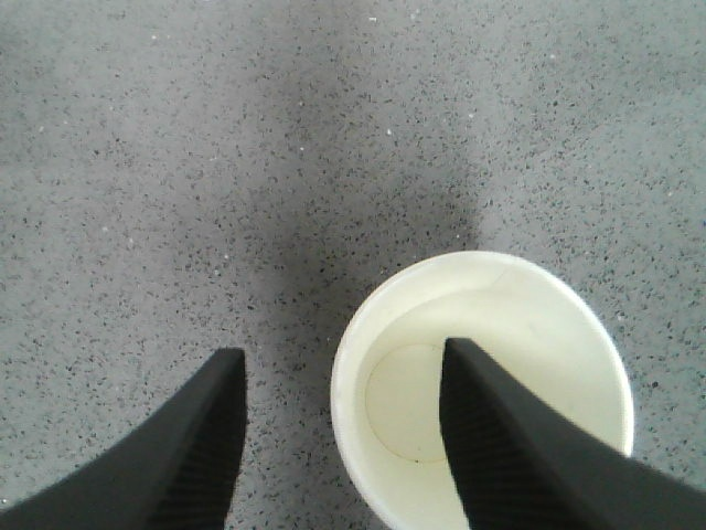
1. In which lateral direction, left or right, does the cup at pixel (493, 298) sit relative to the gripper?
Right
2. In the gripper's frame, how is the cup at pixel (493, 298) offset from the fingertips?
55 millimeters to the right, then 20 millimeters down, then 74 millimeters forward
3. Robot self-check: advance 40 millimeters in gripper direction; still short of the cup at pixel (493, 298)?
Yes
